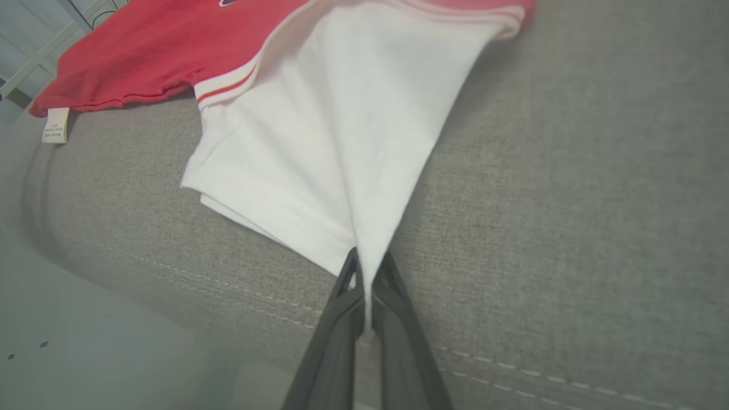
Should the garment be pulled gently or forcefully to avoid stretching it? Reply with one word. Gently
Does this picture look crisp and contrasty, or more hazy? It looks hazy and a little washed out, with soft detail.
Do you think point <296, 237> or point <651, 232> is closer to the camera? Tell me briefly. Point <651, 232> sits closer.
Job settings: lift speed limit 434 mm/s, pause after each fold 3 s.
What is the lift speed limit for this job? The lift speed limit is 434 mm/s.
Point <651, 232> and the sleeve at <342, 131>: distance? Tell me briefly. The distance is about 8.6 cm.
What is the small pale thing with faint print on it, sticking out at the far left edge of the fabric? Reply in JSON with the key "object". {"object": "clothing tag"}
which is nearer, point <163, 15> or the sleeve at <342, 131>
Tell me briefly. Going with the sleeve at <342, 131>.
